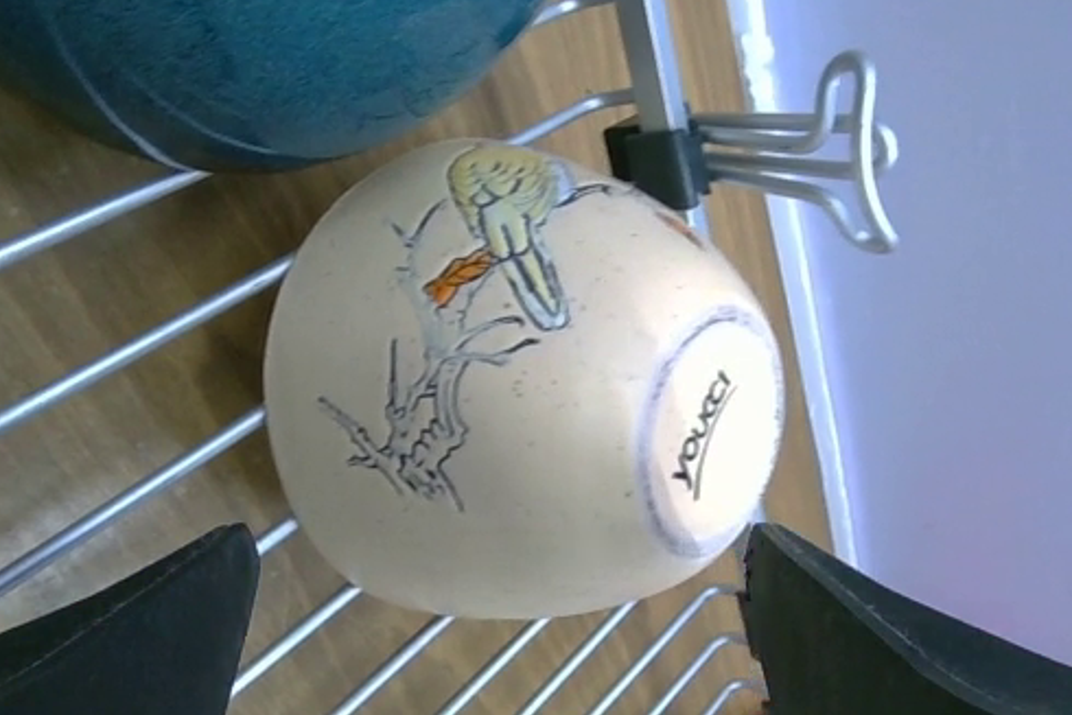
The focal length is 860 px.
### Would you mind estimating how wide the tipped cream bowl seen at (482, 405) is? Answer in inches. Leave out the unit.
4.0

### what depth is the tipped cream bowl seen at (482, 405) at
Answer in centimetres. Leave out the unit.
14.5

